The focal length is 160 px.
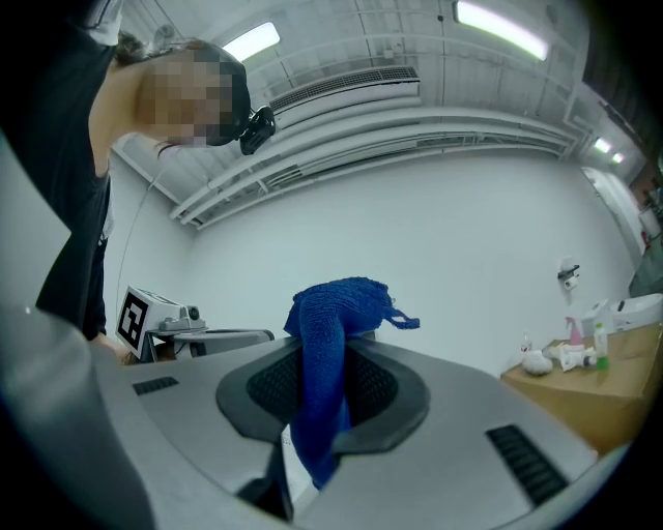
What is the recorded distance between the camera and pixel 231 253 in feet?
5.132

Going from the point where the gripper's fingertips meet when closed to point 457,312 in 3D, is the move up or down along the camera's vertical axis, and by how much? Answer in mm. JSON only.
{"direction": "down", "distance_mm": 257}

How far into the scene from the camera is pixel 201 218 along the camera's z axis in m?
1.962

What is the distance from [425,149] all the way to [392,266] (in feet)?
4.366

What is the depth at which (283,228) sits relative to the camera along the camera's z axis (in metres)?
1.464

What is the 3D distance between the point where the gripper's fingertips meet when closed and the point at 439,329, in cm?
98.8

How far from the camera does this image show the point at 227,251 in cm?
160.4

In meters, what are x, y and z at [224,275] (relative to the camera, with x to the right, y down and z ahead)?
(-1.094, 0.157, 1.458)

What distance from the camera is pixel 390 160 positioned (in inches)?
51.77

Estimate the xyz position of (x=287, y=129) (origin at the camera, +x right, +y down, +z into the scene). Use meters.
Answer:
(-0.370, -1.171, 1.133)

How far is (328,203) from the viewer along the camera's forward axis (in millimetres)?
1427

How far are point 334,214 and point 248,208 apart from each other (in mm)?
1201

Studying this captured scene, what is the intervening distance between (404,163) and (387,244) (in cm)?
101.8

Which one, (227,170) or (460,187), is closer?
(460,187)

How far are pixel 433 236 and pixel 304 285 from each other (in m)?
1.018

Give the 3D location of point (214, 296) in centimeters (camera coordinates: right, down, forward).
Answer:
(-117.2, 36.8, 138.4)

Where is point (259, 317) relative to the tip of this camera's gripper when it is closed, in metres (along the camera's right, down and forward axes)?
(-0.541, 0.392, 1.030)

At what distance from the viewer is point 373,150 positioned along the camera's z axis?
1349 mm

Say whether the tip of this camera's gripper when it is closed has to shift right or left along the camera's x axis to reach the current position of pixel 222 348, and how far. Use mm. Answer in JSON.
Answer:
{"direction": "left", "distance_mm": 105}

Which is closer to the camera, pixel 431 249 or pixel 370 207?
pixel 431 249

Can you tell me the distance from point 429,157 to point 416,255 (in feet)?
3.985

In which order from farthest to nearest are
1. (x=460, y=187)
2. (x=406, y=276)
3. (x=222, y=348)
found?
(x=460, y=187) → (x=406, y=276) → (x=222, y=348)

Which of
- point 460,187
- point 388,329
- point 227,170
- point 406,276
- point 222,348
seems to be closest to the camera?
point 222,348

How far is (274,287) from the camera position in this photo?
3.981 ft

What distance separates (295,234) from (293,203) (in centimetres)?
42.1

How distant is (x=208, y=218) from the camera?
2.046 metres

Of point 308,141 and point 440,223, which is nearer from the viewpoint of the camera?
point 440,223
